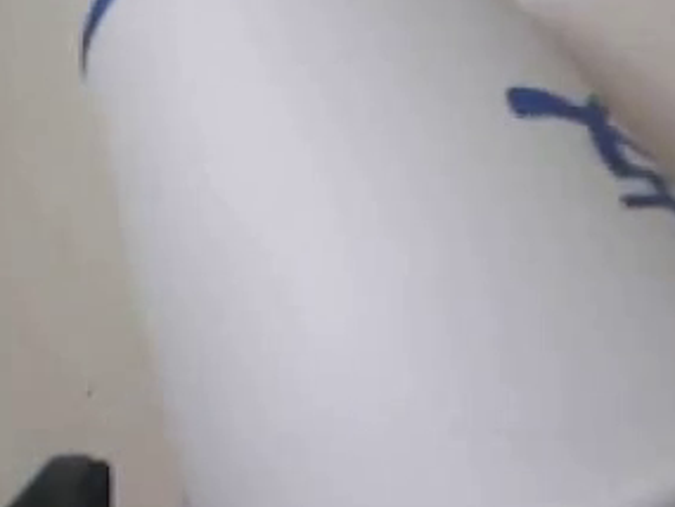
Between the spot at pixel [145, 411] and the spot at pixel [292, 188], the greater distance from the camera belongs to the spot at pixel [145, 411].
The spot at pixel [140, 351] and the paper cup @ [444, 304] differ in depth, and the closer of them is the paper cup @ [444, 304].
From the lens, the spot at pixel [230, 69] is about 0.113 m away.
